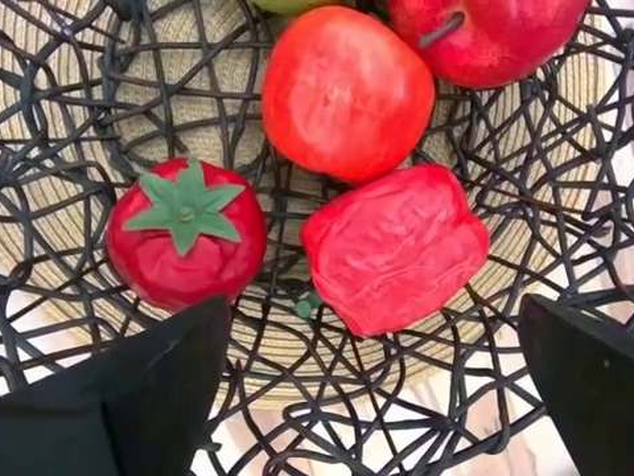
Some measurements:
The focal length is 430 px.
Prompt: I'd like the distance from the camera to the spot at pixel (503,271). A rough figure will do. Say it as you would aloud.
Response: twenty-two centimetres

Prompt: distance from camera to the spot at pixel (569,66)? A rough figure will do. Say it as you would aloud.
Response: twenty-one centimetres

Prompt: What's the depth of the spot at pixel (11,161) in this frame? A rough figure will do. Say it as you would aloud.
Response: eighteen centimetres

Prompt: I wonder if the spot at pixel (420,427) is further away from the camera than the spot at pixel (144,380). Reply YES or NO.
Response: YES

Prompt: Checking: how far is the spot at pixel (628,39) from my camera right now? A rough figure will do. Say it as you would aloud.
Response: eighteen centimetres

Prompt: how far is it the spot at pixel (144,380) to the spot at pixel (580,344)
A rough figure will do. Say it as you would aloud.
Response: eight centimetres

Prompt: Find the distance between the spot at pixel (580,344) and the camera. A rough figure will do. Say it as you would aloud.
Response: eight centimetres

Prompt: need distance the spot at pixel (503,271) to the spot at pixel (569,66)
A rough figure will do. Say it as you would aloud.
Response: eleven centimetres

